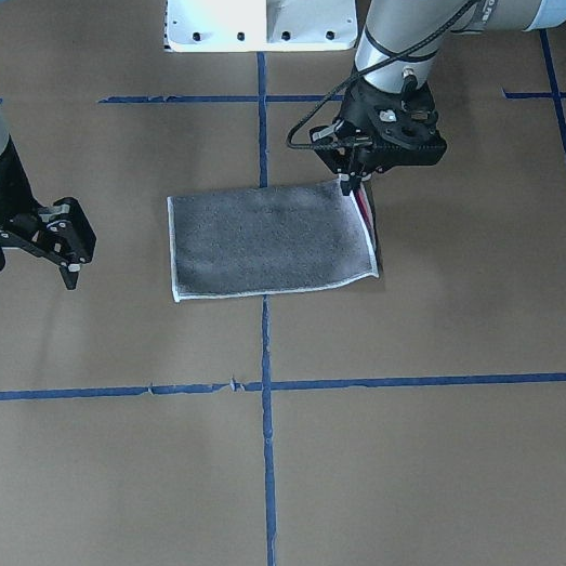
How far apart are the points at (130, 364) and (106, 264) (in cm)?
12.9
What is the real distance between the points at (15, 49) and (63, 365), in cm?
46.4
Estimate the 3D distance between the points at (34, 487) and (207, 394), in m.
0.20
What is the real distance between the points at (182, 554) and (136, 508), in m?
0.07
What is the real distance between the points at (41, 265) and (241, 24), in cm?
42.7
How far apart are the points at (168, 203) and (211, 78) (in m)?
0.21
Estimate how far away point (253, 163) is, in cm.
95.6
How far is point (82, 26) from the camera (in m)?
1.03
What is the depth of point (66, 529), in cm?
76.2
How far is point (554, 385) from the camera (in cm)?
85.0
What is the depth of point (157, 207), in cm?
91.9
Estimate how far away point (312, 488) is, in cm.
78.8
